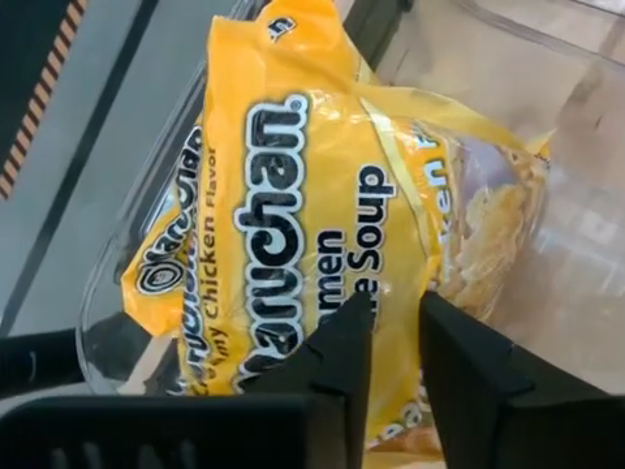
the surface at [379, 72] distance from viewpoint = 225 mm.
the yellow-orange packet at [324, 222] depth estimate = 107 mm.
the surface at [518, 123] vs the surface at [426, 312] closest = The surface at [426, 312].
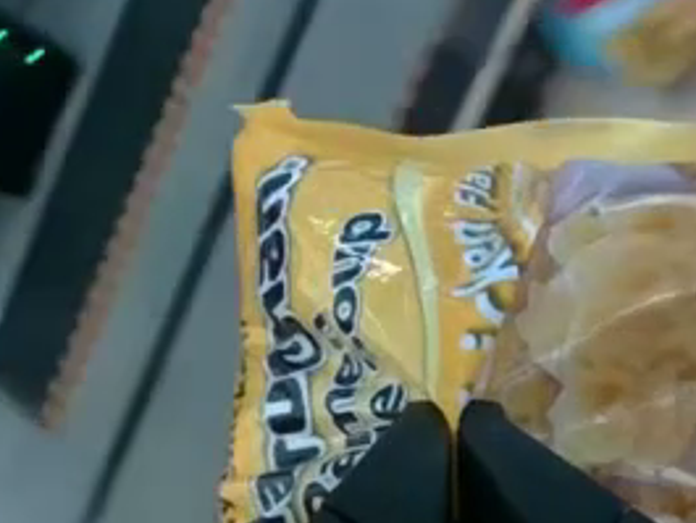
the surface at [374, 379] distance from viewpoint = 111 mm.
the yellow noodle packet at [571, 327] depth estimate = 113 mm.
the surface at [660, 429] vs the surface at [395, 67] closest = The surface at [660, 429].
